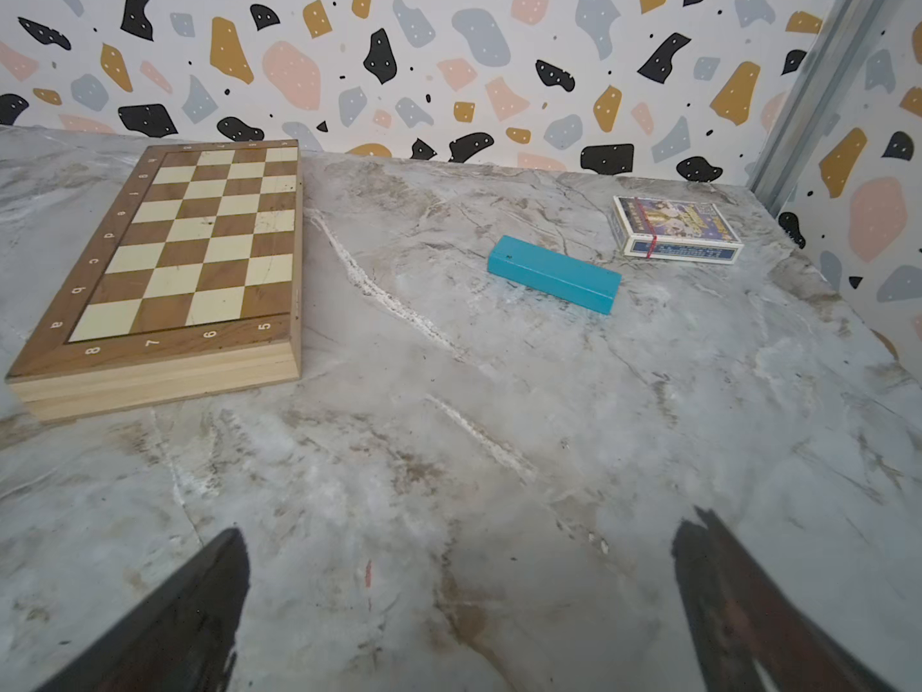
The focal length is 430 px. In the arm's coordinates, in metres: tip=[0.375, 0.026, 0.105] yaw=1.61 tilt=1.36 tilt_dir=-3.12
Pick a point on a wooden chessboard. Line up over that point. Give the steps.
Wooden chessboard: at (169, 319)
Spot straight below the gripper: (447, 676)
Error right in the image ≈ -0.149 m
Error up in the image ≈ 0.124 m
Image right, in the arm's axes = (cos(yaw), sin(yaw)) = (cos(1.61), sin(1.61)) = (-0.039, 0.999)
Image up, in the arm's axes = (-sin(yaw), cos(yaw)) = (-0.999, -0.039)
Move = error right * image right + error up * image up = -0.149 * (-0.039, 0.999) + 0.124 * (-0.999, -0.039) = (-0.118, -0.154) m
Goal = tip + move = (0.375, 0.026) + (-0.118, -0.154) = (0.257, -0.128) m
Length of the move = sqrt((-0.118)^2 + (-0.154)^2) = 0.194 m
Lined up to begin with (within 0.02 m)? 0.194 >= 0.02, so no
